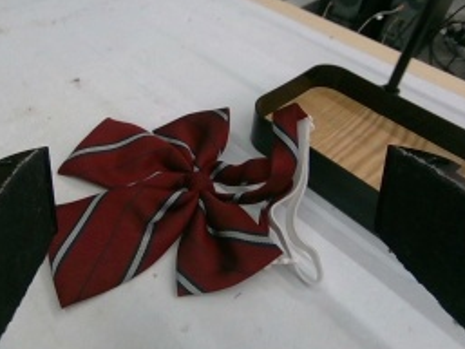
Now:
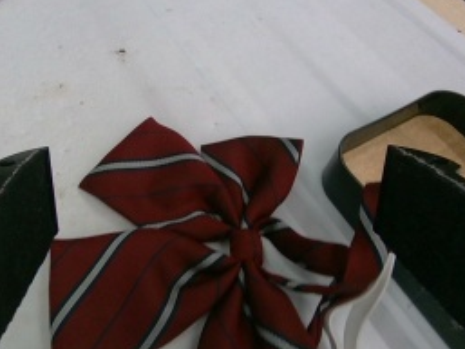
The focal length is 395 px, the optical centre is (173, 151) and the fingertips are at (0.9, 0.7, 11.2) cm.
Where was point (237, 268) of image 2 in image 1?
[197, 198]
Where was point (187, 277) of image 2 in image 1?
[160, 215]
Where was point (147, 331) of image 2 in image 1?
[131, 258]
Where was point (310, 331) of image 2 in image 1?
[260, 225]
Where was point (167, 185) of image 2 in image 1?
[130, 157]
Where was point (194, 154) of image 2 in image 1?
[148, 133]
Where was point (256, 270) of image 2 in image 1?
[211, 195]
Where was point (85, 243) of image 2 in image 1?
[69, 207]
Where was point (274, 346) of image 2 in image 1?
[235, 238]
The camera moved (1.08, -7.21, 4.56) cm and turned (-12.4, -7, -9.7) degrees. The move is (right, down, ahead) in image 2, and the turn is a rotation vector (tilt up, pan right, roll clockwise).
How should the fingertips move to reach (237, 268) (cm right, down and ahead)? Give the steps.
Same point in image 1: (197, 198)
Lens distortion: small
With the camera's turn undone = (197, 198) rotated by (12.4, 7, 9.7) degrees = (245, 120)
Disparity in y = 120 - 268 = -148 px
Pixels from centre = 120 - 151 = -31 px
Depth = (focal length × move down - pixels from centre × move ahead) / disparity = (395 × (-7.21) - (-31) × 4.56) / (-148) = (-2847.95 - (-141.36)) / (-148) = -2706.59 / (-148) = 18.3 cm
Right of the camera = (x - centre x) × depth / focal length = (237 - 173) × 18.3 / 395 = 3.0 cm
Down from the camera = (y - centre y) × depth / focal length = (268 - 151) × 18.3 / 395 = 5.4 cm
From the fingertips = (right, down, depth) - fingertips = (3.0, 5.4, 18.3) - (0.9, 0.7, 11.2) = (2.1, 4.7, 7.1) cm
Between the fingers? no
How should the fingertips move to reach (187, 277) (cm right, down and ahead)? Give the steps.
Same point in image 1: (160, 215)
Lens distortion: small
With the camera's turn undone = (160, 215) rotated by (12.4, 7, 9.7) degrees = (205, 130)
Disparity in y = 130 - 277 = -147 px
Pixels from centre = 130 - 151 = -21 px
Depth = (focal length × move down - pixels from centre × move ahead) / disparity = (395 × (-7.21) - (-21) × 4.56) / (-147) = (-2847.95 - (-95.76)) / (-147) = -2752.19 / (-147) = 18.7 cm
Right of the camera = (x - centre x) × depth / focal length = (187 - 173) × 18.7 / 395 = 0.7 cm
Down from the camera = (y - centre y) × depth / focal length = (277 - 151) × 18.7 / 395 = 6.0 cm
From the fingertips = (right, down, depth) - fingertips = (0.7, 6.0, 18.7) - (0.9, 0.7, 11.2) = (-0.2, 5.3, 7.5) cm
Between the fingers? no
